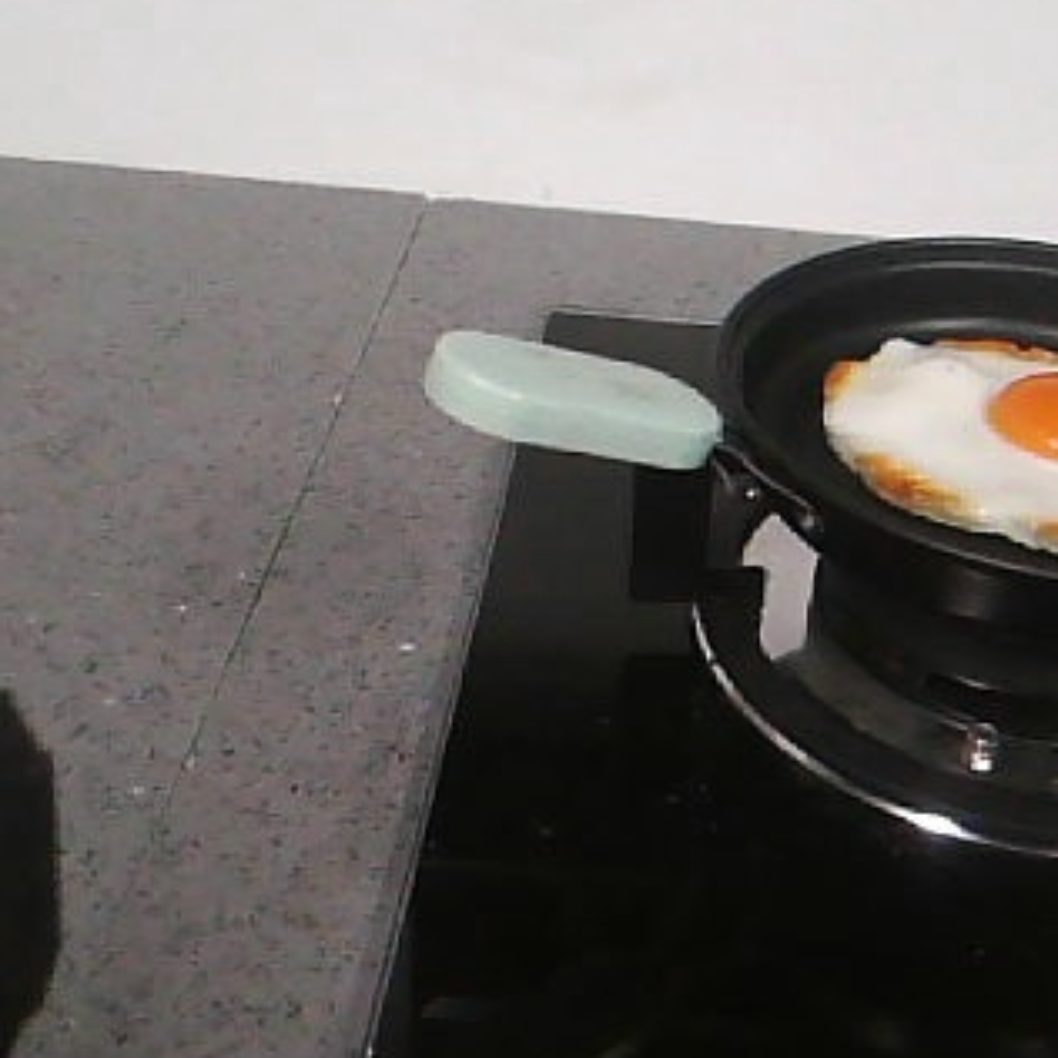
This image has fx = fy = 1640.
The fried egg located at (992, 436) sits 40 centimetres from the camera.
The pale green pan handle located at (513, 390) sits 32 centimetres from the camera.
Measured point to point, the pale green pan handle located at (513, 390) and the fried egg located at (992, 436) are 14 centimetres apart.
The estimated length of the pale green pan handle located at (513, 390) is 6 centimetres.
